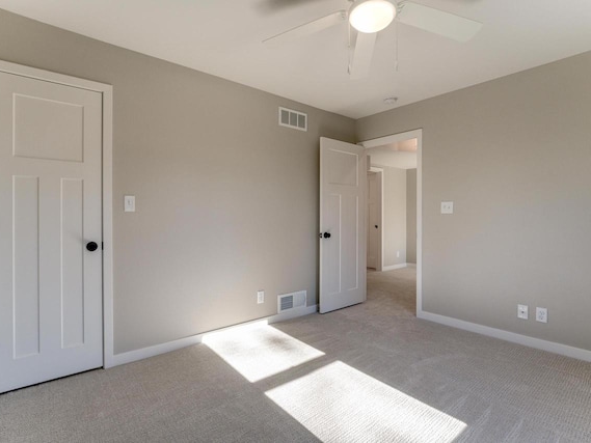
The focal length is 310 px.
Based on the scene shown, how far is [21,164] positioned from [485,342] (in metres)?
4.00

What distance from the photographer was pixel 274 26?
2.21 m

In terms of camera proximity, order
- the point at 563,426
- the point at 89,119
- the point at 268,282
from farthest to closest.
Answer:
the point at 268,282
the point at 89,119
the point at 563,426

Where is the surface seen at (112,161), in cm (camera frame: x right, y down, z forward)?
(-143, -47, 243)

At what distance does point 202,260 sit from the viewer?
2.91 meters

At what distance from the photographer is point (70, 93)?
226 centimetres

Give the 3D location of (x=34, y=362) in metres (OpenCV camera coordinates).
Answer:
(-1.79, 0.97, 2.14)

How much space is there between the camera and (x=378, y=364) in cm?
247

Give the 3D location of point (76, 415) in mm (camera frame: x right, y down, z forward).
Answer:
(-1290, 1142, 1831)

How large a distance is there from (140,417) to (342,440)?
1158 millimetres

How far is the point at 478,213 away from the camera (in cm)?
321

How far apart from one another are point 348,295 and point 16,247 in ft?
10.9

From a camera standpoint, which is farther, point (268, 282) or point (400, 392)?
point (268, 282)

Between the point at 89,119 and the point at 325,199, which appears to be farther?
the point at 325,199

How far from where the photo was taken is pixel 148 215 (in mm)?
2600

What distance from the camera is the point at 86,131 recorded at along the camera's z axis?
2321 mm

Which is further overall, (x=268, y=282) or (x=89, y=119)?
(x=268, y=282)

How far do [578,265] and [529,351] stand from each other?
837 mm

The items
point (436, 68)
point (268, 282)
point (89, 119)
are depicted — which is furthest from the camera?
point (268, 282)

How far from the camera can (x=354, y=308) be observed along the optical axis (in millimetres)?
3977

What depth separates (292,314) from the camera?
3.60 metres

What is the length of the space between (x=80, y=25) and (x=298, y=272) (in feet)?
9.61

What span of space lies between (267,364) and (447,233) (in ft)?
7.67
